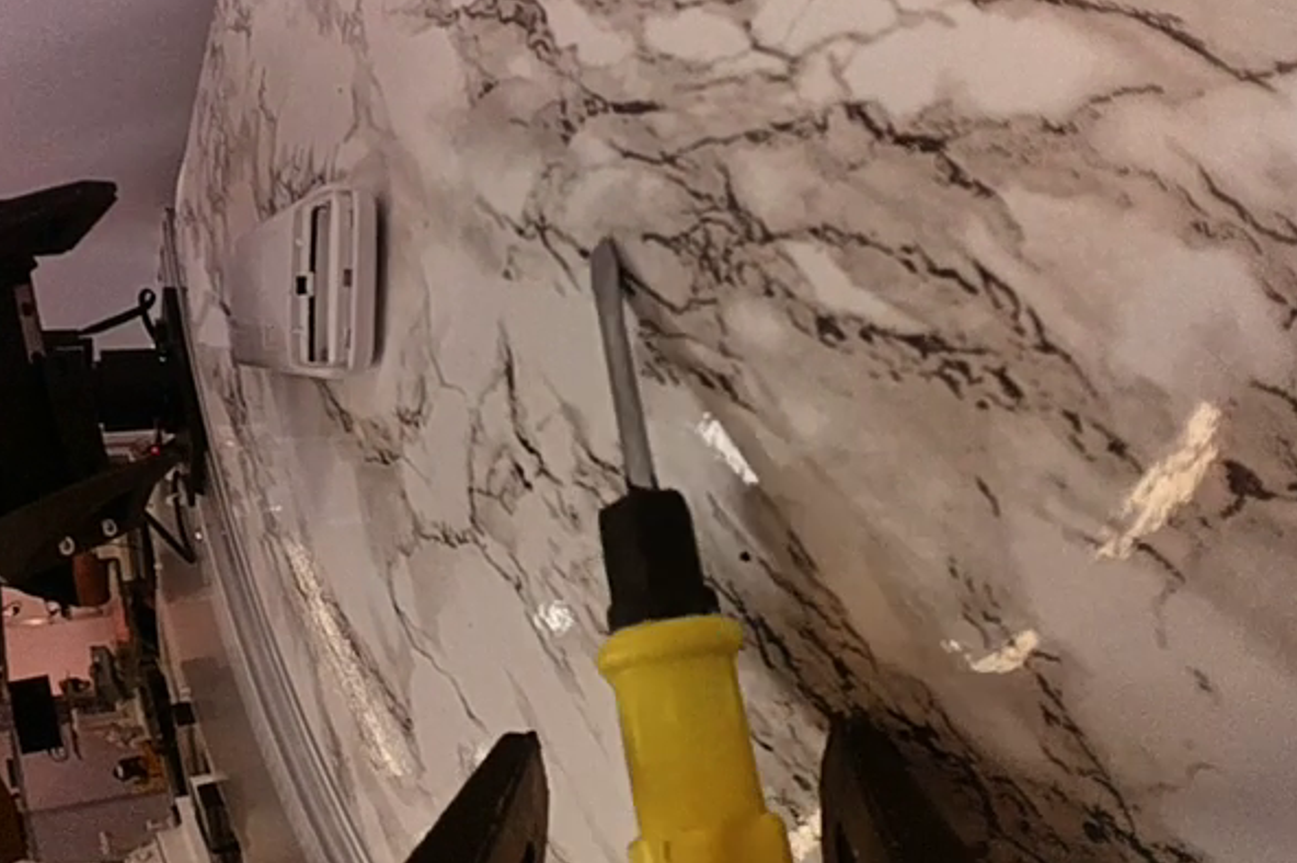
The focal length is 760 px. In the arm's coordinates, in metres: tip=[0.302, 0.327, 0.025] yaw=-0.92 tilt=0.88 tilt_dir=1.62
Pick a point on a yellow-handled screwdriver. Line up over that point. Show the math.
Yellow-handled screwdriver: pixel (708, 850)
Going straight down, the gripper lands at: (766, 717)
Gap right in the image ≈ 0.017 m (as if seen from straight overhead; perspective puts the point's pixel left of the landing spot)
Gap up in the image ≈ 0.001 m
Image right, in the arm's axes = (cos(yaw), sin(yaw)) = (cos(-0.92), sin(-0.92)) = (0.606, -0.796)
Image up, in the arm's axes = (-sin(yaw), cos(yaw)) = (0.796, 0.606)
Move = gap right · image right + gap up · image up = 0.017 · (0.606, -0.796) + 0.001 · (0.796, 0.606) = (0.011, -0.013) m
Target = tip + move = (0.302, 0.327) + (0.011, -0.013) = (0.313, 0.314) m
Length of the move = √(0.011² + (-0.013)²) = 0.017 m
Lined up already (within 0.02 m)? 0.017 < 0.02, so yes
